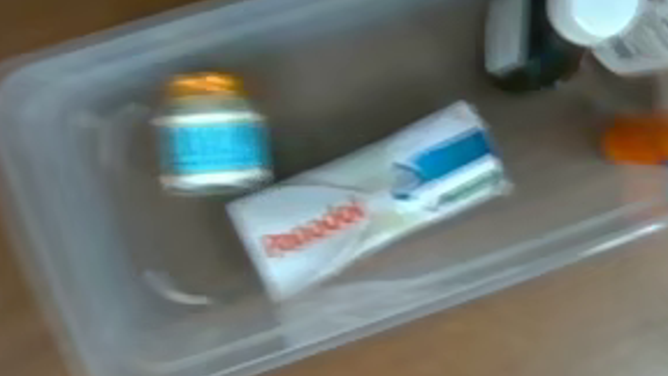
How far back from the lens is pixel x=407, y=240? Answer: 38.6 centimeters
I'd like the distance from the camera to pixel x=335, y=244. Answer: 34.4 centimeters
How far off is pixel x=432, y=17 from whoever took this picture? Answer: 38.2 centimeters
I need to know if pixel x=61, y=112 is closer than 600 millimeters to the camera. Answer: yes
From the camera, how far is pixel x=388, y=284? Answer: 38.7 centimeters
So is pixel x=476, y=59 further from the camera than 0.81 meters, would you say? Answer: no
